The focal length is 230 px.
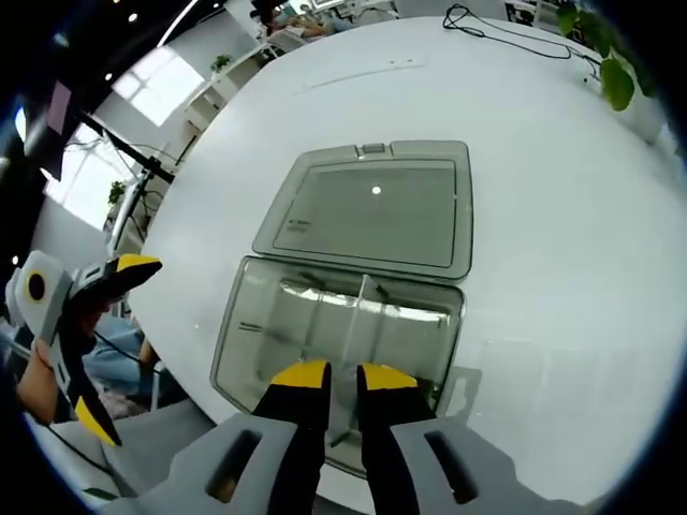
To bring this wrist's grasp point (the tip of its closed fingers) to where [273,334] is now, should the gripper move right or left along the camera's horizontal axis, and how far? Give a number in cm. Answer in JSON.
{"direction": "left", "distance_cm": 6.8}

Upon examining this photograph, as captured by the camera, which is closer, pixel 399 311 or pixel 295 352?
pixel 399 311

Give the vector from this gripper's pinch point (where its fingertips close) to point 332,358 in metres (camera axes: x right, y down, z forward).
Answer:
(-0.013, 0.012, 0.036)

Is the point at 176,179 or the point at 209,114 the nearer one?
the point at 176,179

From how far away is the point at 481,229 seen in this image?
14.8cm

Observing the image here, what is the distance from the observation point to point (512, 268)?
0.13 metres

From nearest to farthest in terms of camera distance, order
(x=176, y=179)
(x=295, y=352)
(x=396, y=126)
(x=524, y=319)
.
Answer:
1. (x=524, y=319)
2. (x=295, y=352)
3. (x=396, y=126)
4. (x=176, y=179)

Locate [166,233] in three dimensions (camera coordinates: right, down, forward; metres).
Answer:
(-0.411, -0.067, 0.405)

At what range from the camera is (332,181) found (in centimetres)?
19.1

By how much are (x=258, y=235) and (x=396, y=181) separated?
0.404 ft

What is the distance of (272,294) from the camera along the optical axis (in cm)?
19.9

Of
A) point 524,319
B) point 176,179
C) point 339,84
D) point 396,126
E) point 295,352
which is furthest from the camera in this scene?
point 176,179

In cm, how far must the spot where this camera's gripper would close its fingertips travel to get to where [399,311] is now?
5.2

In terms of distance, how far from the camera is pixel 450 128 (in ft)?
0.62

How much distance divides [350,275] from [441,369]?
0.09 m

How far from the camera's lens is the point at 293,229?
0.18m

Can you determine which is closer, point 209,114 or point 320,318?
point 320,318

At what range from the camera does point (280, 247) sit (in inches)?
7.10

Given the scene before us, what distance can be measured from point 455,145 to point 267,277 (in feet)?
0.62

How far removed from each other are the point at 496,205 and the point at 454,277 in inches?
3.57

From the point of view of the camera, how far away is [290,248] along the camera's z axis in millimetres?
176

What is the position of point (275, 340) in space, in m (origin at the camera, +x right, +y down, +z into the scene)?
(-0.061, 0.069, 0.187)

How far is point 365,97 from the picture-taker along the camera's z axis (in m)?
0.27

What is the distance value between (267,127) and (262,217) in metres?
0.23

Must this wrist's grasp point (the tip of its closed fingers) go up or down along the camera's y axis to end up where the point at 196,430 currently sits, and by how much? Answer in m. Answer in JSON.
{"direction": "down", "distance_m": 0.142}

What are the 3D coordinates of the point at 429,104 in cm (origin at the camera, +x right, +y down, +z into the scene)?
(10.5, -19.4, 21.4)

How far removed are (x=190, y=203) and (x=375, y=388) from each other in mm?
488
